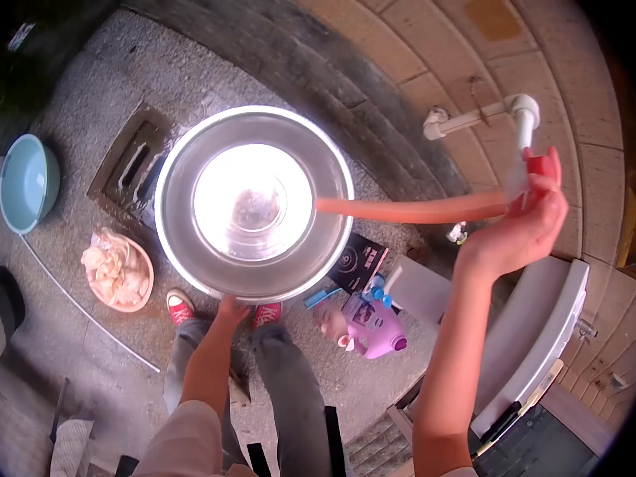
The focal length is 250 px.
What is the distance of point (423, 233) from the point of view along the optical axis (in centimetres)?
101.2

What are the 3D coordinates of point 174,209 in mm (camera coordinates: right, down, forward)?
(-407, -86, 607)

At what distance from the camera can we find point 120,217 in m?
0.638

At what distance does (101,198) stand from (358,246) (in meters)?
0.911

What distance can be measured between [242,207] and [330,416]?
2.199 feet

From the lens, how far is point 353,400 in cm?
117.1

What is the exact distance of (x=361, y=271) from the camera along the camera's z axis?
0.748 metres

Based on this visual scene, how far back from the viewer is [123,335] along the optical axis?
0.704 metres

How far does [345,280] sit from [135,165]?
81.0 centimetres

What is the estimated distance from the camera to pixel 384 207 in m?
0.324

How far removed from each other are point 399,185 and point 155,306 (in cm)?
99.0

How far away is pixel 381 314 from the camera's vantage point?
80.6 cm

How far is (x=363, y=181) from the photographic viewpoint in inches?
34.85

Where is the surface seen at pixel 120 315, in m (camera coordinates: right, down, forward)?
(-0.779, 0.304, 0.703)

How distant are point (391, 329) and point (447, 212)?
0.621 m

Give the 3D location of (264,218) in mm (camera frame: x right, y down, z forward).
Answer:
(-181, -69, 811)

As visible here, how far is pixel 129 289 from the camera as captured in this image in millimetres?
573
